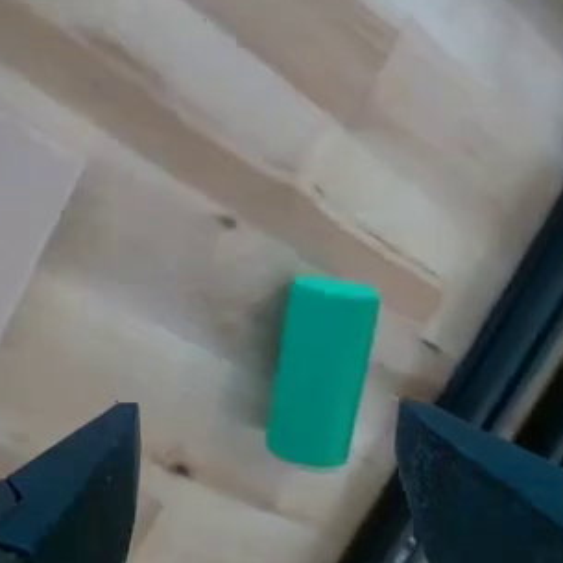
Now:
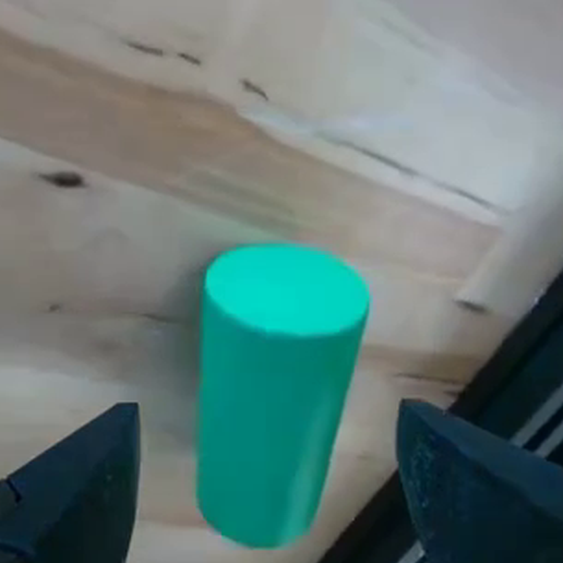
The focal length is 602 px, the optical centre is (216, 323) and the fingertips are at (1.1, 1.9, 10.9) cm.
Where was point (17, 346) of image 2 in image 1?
[177, 319]
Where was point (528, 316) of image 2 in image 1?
[464, 359]
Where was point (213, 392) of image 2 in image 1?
[288, 362]
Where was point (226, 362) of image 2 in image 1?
[301, 324]
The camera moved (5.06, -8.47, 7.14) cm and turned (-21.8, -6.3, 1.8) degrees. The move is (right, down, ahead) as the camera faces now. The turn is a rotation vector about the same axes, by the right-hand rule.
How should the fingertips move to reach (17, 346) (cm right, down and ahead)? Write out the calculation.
Same point in image 1: (177, 319)
Lens distortion: small
Corrected for the turn = (177, 319) rotated by (21.8, 6.3, -1.8) degrees = (240, 78)
Parallax in y = 78 - 346 = -268 px
Pixels from centre = 78 - 323 = -245 px
Depth = (focal length * move down - pixels from centre * move ahead) / parallax = (602 * (-8.47) - (-245) * 7.14) / (-268) = (-5098.94 - (-1749.3)) / (-268) = -3349.64 / (-268) = 12.5 cm
Right of the camera = (x - centre x) * depth / focal length = (17 - 216) * 12.5 / 602 = -4.1 cm
Down from the camera = (y - centre y) * depth / focal length = (346 - 323) * 12.5 / 602 = 0.5 cm
Offset = (right, down, depth) - fingertips = (-4.1, 0.5, 12.5) - (1.1, 1.9, 10.9) = (-5.2, -1.4, 1.6) cm
Between the fingers? no
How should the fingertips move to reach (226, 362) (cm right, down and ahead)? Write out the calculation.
Same point in image 1: (301, 324)
Lens distortion: small
Corrected for the turn = (301, 324) rotated by (21.8, 6.3, -1.8) degrees = (376, 76)
Parallax in y = 76 - 362 = -286 px
Pixels from centre = 76 - 323 = -247 px
Depth = (focal length * move down - pixels from centre * move ahead) / parallax = (602 * (-8.47) - (-247) * 7.14) / (-286) = (-5098.94 - (-1763.58)) / (-286) = -3335.36 / (-286) = 11.7 cm
Right of the camera = (x - centre x) * depth / focal length = (226 - 216) * 11.7 / 602 = 0.2 cm
Down from the camera = (y - centre y) * depth / focal length = (362 - 323) * 11.7 / 602 = 0.8 cm
Offset = (right, down, depth) - fingertips = (0.2, 0.8, 11.7) - (1.1, 1.9, 10.9) = (-0.9, -1.1, 0.8) cm
Between the fingers? maybe
